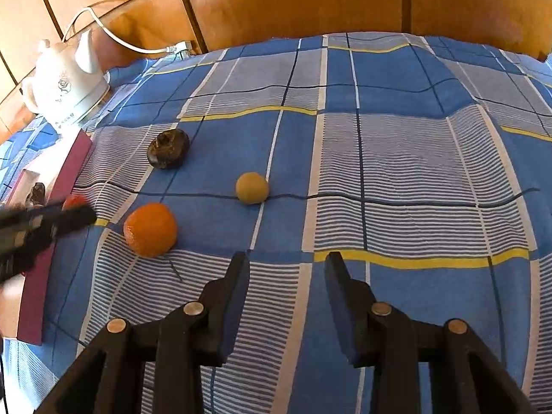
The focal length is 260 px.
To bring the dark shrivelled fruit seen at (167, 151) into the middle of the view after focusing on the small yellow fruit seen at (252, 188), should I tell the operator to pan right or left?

left

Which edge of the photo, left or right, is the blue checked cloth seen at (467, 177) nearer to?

right

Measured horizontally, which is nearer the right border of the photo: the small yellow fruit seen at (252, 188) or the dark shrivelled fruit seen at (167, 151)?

the small yellow fruit

